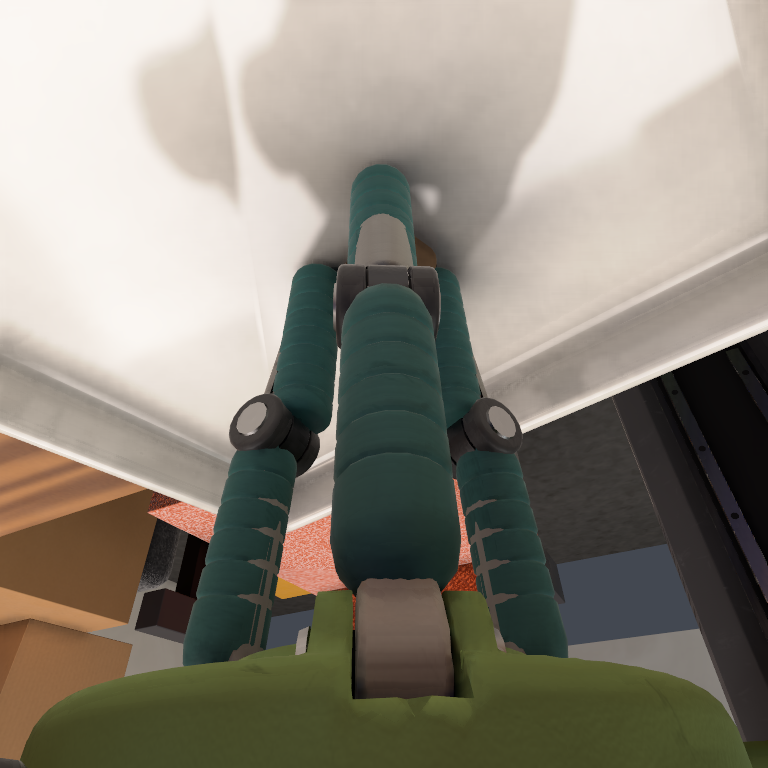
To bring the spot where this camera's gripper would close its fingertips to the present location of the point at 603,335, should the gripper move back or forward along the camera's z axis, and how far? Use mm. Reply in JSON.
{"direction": "forward", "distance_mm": 28}

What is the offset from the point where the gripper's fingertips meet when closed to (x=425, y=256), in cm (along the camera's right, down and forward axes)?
(1.2, -0.7, 0.1)

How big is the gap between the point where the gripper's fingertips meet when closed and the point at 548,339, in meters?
0.065

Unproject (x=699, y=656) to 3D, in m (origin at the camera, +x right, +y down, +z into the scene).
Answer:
(2.054, 1.774, 3.341)

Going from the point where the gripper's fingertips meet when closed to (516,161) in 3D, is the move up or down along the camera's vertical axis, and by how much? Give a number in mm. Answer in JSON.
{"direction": "up", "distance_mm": 26}

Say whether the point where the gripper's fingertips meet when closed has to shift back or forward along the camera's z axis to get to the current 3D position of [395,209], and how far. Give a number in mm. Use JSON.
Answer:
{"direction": "back", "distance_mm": 24}

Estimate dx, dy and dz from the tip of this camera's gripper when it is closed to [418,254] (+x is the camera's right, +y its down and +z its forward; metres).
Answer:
(0.010, -0.007, 0.000)

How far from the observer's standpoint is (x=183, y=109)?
10.7cm

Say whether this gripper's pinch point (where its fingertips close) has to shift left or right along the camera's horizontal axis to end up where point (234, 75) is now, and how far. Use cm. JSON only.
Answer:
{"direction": "left", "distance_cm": 2.8}

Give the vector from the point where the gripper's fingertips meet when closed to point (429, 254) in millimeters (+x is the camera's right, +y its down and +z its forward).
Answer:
(13, -8, 2)

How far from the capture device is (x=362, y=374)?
0.064 metres

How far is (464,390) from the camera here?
112 mm

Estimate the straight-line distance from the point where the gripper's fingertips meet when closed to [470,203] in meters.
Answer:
0.030

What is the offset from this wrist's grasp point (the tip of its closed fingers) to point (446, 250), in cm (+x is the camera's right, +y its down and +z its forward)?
(1.8, -1.0, 0.7)

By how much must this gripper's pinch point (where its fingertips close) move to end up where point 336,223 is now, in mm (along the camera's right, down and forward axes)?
(-10, -15, 0)

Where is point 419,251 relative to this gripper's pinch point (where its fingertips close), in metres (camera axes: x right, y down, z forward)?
(0.010, -0.008, 0.000)

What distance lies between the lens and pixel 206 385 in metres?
0.177
